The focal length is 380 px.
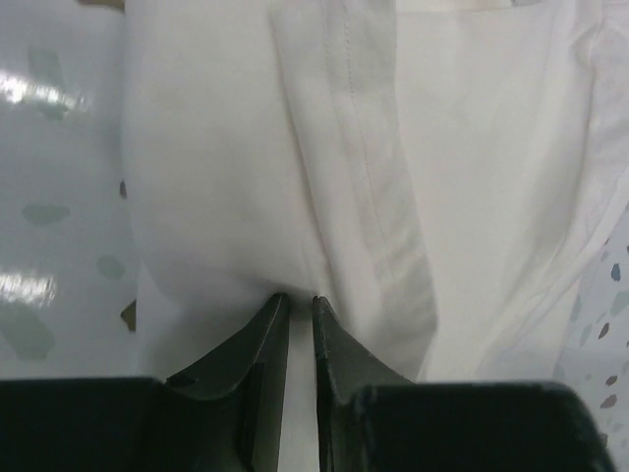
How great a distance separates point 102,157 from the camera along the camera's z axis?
11.5cm

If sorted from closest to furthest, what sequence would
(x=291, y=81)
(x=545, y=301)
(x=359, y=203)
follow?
(x=291, y=81) → (x=359, y=203) → (x=545, y=301)

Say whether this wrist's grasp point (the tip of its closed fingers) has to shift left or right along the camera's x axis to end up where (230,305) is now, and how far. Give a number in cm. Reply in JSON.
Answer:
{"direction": "left", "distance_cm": 2.5}

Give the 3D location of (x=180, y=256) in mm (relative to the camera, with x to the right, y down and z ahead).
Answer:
(-48, 6, 130)

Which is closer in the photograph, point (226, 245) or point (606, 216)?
point (226, 245)

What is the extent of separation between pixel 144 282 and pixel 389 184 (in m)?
0.10

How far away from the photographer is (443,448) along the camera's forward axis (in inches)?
1.19

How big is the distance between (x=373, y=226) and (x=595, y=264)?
0.16 meters

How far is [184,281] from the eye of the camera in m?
0.13

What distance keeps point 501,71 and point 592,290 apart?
6.29 inches

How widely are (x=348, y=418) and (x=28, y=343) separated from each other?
0.12 metres

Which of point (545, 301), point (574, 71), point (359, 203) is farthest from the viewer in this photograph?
point (545, 301)

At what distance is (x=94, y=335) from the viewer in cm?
12.6

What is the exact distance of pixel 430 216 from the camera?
0.17 m

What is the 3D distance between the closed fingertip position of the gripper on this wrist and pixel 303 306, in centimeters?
0.4

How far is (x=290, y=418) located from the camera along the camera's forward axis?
6.25 inches

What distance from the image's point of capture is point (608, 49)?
0.19 meters

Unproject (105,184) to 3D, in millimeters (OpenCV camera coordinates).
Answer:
(-66, -17, 117)

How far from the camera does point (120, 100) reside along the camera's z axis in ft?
0.37

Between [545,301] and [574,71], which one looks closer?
[574,71]

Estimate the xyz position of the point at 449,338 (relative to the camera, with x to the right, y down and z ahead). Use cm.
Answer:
(6.4, 5.0, 19.1)

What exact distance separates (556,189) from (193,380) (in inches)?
7.91

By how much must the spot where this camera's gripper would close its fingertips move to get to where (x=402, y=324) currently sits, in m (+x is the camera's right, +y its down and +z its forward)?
(0.045, 0.015, 0.027)

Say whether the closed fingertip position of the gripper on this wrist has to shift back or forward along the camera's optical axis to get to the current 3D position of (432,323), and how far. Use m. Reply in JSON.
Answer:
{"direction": "forward", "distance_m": 0.034}

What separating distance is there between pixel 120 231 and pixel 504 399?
12.0 centimetres

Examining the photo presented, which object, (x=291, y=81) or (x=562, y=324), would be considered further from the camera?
(x=562, y=324)

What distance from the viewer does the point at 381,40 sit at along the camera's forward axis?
0.451ft
